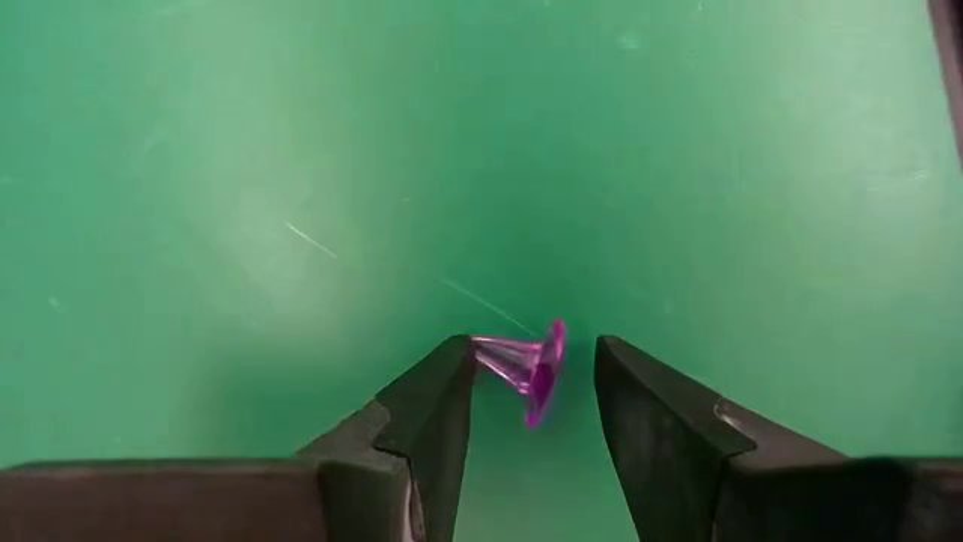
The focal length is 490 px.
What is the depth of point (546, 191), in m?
0.112
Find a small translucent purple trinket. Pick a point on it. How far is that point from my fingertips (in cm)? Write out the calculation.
Where the fingertips would meet: at (531, 360), depth ≈ 11.0 cm
Small translucent purple trinket: at (530, 369), depth ≈ 11.3 cm
Ahead = object depth − fingertip depth = 11.3 − 11.0 = 0.3 cm
Right of the fingertips ≈ 0.0 cm
Down from the fingertips ≈ 0.3 cm
Straight-line distance = √(ahead² + right² + down²) = √(0.3² + 0.0² + 0.3²) = 0.4 cm
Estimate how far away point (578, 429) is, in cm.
11.5
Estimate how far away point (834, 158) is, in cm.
12.6
